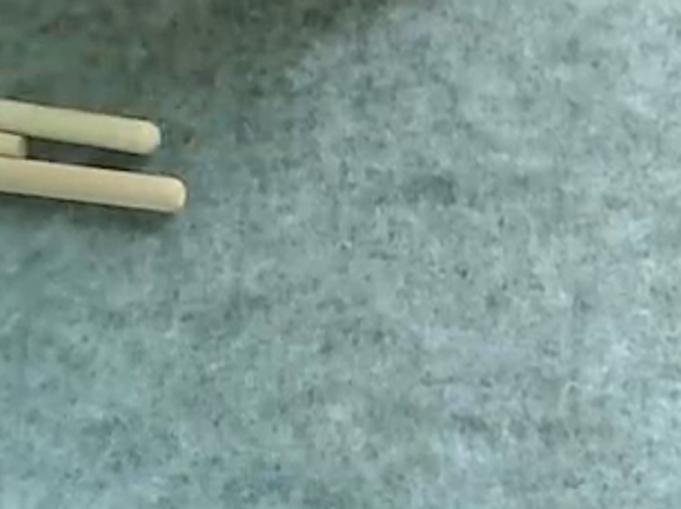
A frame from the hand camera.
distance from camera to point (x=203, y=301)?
169 mm.
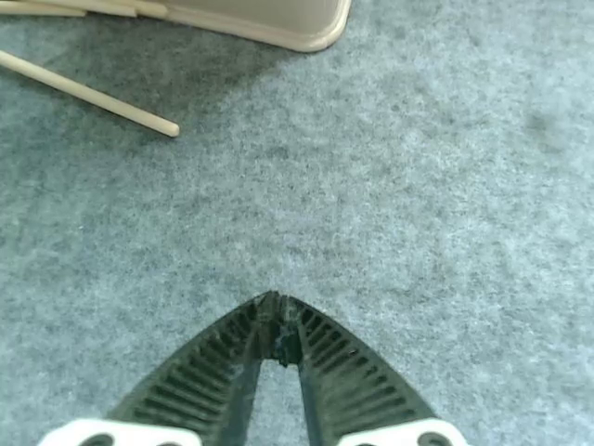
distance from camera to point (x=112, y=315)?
148 mm.
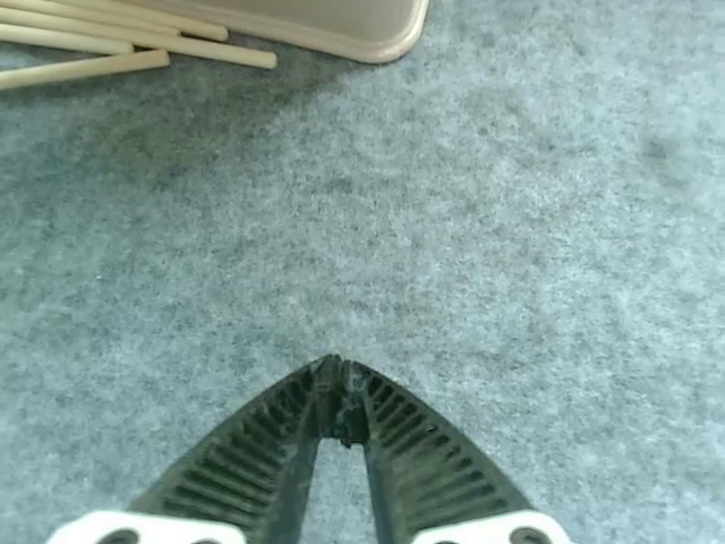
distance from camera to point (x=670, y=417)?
151 mm.
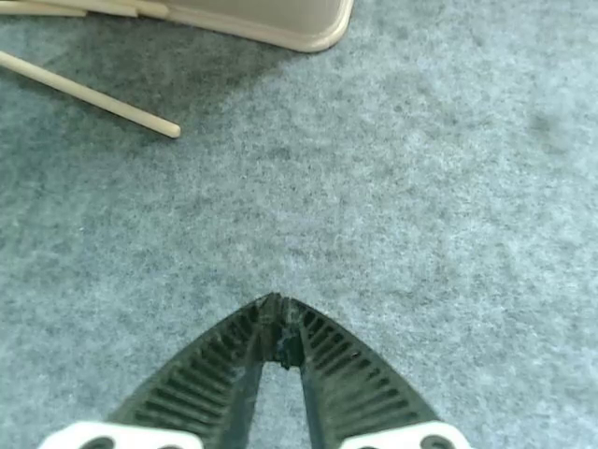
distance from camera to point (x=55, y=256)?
154 mm.
